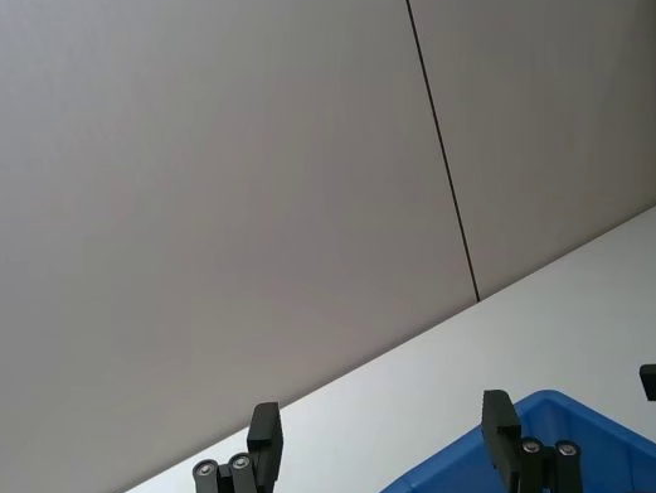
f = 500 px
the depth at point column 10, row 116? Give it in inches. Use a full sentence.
Along the camera's viewing axis, point column 10, row 116 is 16.6 inches out.

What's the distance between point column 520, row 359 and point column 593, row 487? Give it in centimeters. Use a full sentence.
As the crow flies, point column 520, row 359 to point column 593, row 487 is 18.3 centimeters.

